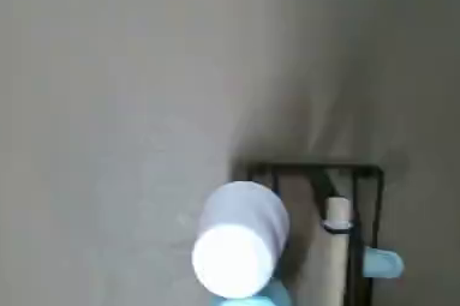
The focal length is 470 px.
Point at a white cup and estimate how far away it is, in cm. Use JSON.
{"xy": [243, 222], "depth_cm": 32.8}
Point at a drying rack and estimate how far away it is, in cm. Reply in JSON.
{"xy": [267, 172], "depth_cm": 47.5}
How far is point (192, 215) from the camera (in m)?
0.492
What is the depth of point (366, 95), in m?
0.452
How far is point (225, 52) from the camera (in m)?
0.456
